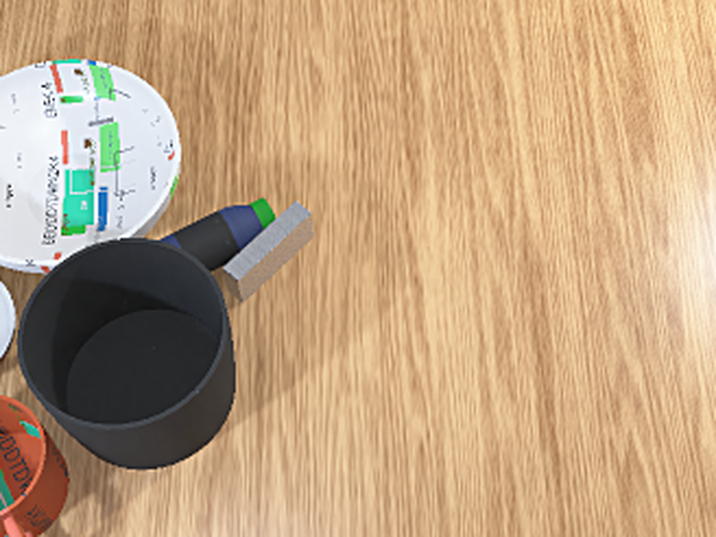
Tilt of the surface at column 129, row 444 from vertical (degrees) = 2
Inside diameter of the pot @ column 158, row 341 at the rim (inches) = 5.5
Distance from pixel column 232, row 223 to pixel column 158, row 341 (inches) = 4.4
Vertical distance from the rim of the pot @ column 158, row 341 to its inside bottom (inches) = 4.1
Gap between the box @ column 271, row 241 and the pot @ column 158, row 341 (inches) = 1.1
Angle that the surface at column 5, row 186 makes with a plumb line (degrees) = 67
